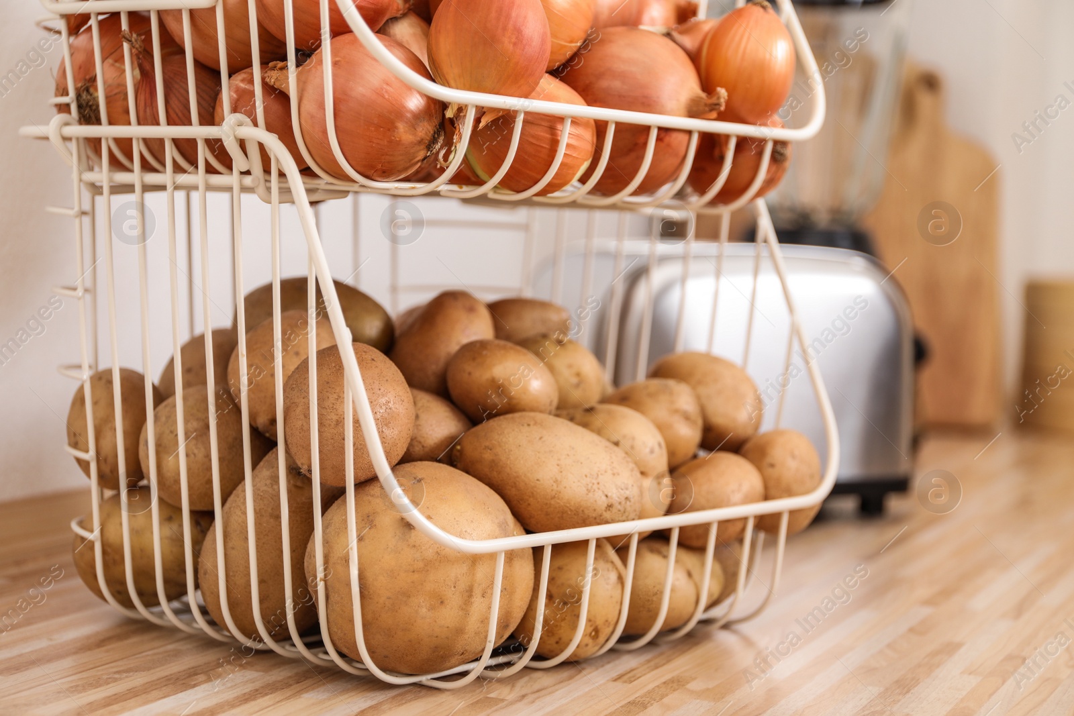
Prompt: how wide the onion at pixel [365, 112] is, in mm? No need to be exact. Format: JSON
Response: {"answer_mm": 73}

Prompt: how wide the potato at pixel [421, 572] is, in mm? No need to be exact. Format: JSON
Response: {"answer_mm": 85}

Prompt: What is the longest dimension of the wooden cutting board, in mm? No need to be exact. Format: JSON
Response: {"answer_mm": 349}

